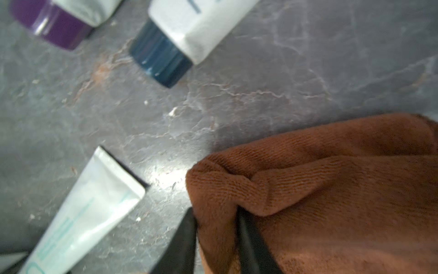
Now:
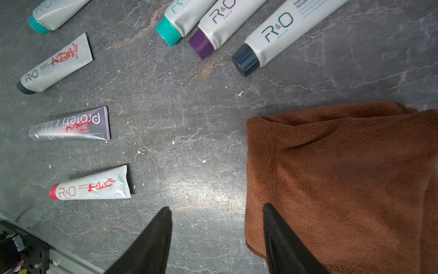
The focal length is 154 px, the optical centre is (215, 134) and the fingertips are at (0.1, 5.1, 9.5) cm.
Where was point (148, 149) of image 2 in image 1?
[46, 211]
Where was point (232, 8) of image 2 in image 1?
out of view
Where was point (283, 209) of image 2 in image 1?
out of view
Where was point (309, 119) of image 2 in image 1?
[288, 157]
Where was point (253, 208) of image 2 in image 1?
out of view
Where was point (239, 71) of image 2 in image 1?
[154, 79]
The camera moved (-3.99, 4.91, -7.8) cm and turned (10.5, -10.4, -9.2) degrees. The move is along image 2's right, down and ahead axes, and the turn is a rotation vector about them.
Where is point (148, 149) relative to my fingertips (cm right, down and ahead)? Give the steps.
In image 1: (46, 211)
Lens distortion: small
With the camera's turn undone = (46, 211) rotated by (-10.5, 10.4, 9.2) degrees = (76, 208)
Disparity in x = 76 - 148 = -72 px
Pixels from centre = 76 - 215 = -139 px
Depth = (focal length * move right - pixels from centre * move ahead) / disparity = (154 * (-3.99) - (-139) * (-7.8)) / (-72) = (-614.46 - 1084.2) / (-72) = -1698.66 / (-72) = 23.6 cm
Right of the camera = (x - centre x) * depth / focal length = (148 - 215) * 23.6 / 154 = -10.3 cm
Down from the camera = (y - centre y) * depth / focal length = (149 - 134) * 23.6 / 154 = 2.3 cm
Offset = (right, down, depth) - fingertips = (-10.3, 2.3, 23.6) - (0.1, 5.1, 9.5) = (-10.4, -2.8, 14.1) cm
Would closing now pinch that exact spot? no
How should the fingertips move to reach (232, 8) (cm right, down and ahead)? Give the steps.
In image 1: out of view, so can't triangulate
Depth: about 16.3 cm
Right of the camera: about 1.8 cm
Down from the camera: about -12.4 cm
Offset = (right, down, depth) - fingertips = (1.8, -12.4, 16.3) - (0.1, 5.1, 9.5) = (1.7, -17.5, 6.8) cm
Would closing now pinch that exact spot? no
